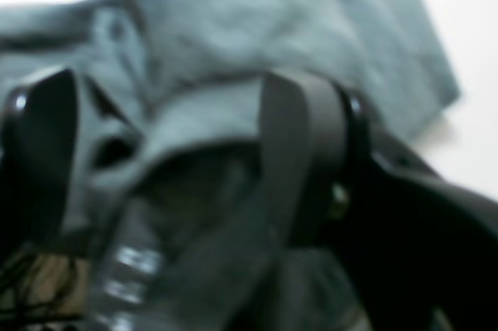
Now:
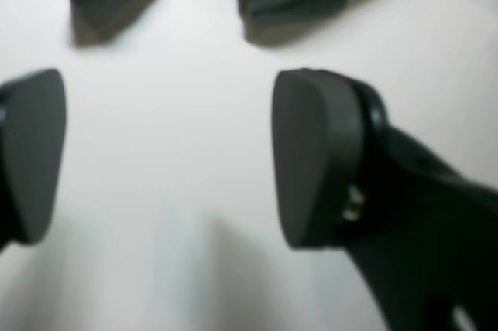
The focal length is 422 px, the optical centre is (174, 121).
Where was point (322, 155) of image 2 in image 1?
on the gripper
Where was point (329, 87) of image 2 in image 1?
on the gripper
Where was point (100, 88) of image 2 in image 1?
out of view
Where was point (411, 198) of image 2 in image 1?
on the gripper
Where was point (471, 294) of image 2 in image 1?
on the gripper
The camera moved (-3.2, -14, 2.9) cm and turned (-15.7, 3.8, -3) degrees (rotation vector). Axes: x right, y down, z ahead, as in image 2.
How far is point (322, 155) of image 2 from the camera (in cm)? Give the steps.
Same point in image 1: it moves with the camera, so can't triangulate
Depth by eye ≈ 7.9 cm
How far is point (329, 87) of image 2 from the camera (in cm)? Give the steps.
Same point in image 1: it moves with the camera, so can't triangulate
Depth by eye ≈ 8.1 cm
